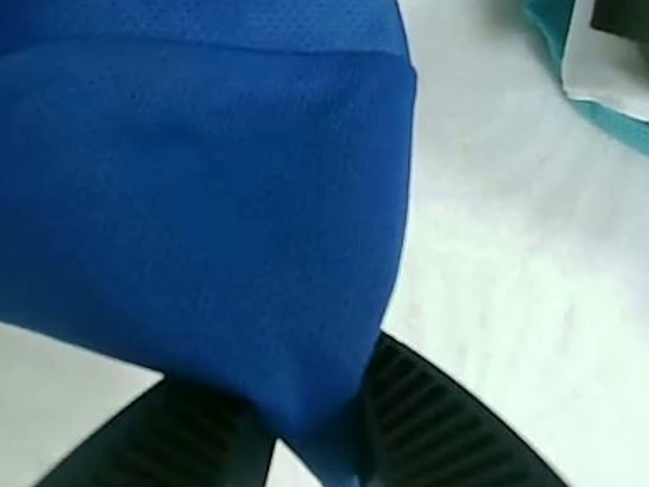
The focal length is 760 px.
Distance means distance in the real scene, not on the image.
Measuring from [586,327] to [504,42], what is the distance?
0.078 m

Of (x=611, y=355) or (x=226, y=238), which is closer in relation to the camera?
(x=226, y=238)

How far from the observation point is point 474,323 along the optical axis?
20.0 centimetres

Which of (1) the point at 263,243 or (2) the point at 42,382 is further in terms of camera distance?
(2) the point at 42,382

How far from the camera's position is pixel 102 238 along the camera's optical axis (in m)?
0.115

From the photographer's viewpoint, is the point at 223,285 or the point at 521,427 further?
the point at 521,427

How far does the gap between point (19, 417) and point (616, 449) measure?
15.7 centimetres

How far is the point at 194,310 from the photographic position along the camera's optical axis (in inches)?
4.48

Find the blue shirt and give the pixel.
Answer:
(111, 139)

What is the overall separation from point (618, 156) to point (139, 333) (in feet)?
0.449

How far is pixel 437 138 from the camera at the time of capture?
0.625 feet

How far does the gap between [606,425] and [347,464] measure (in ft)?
0.383

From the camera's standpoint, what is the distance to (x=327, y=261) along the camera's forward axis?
0.119 m

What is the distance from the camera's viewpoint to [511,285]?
199 millimetres

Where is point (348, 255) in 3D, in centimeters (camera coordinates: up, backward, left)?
(-0.2, -12.0, -0.4)

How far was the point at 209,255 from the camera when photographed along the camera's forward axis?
0.381 ft

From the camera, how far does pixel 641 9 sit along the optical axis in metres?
0.135

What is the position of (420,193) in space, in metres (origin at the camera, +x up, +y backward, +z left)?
(0.013, -0.193, -0.025)
